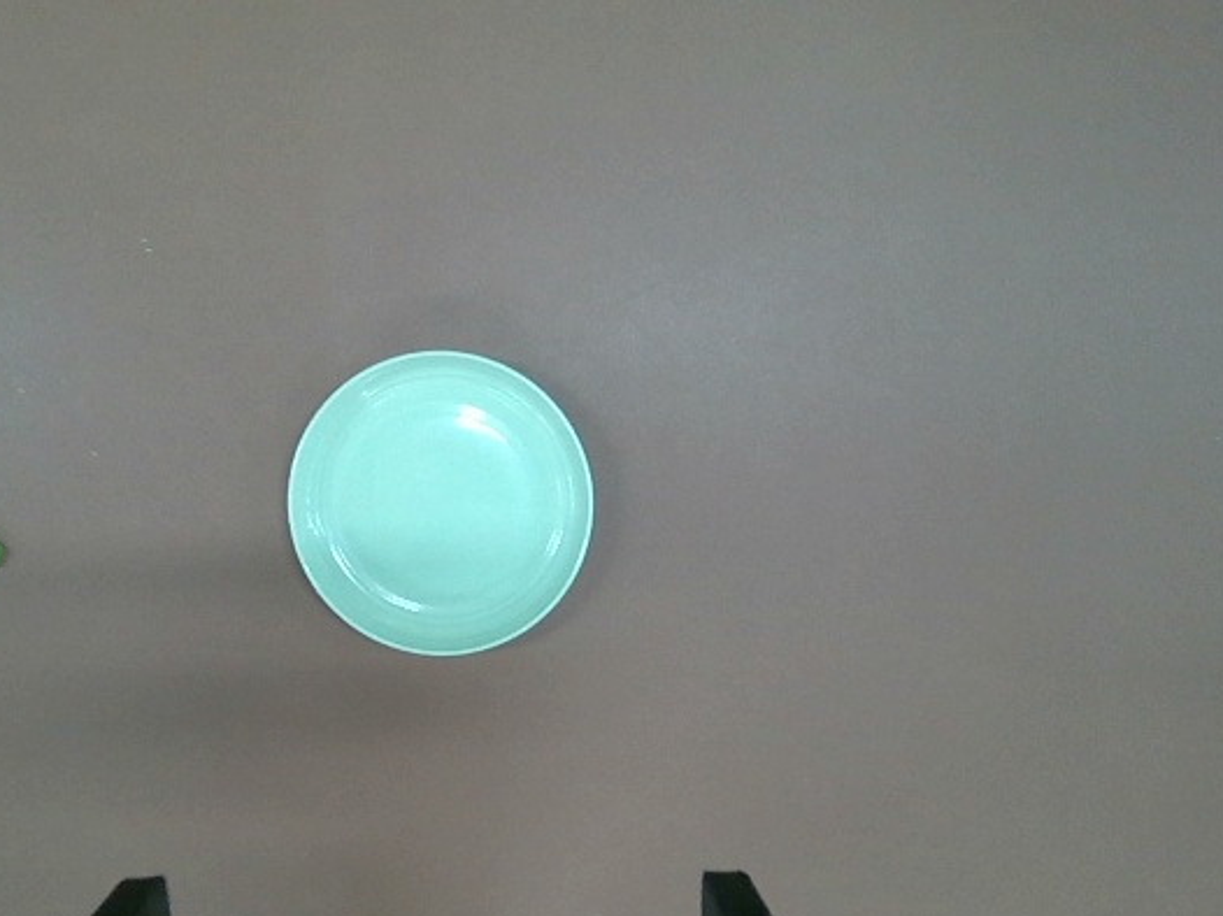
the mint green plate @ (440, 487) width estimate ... 19.7 cm
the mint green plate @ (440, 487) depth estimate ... 60.4 cm
